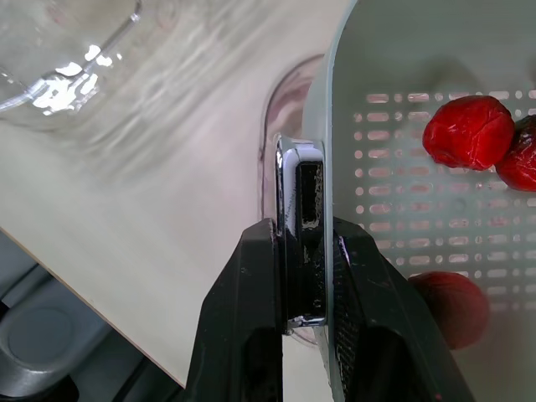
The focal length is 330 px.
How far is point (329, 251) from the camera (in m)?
0.08
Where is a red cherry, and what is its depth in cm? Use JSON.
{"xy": [470, 133], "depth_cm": 12.9}
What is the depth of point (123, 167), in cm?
22.2
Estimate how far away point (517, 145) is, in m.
0.14
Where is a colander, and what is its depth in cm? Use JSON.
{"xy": [374, 102], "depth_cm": 13.9}
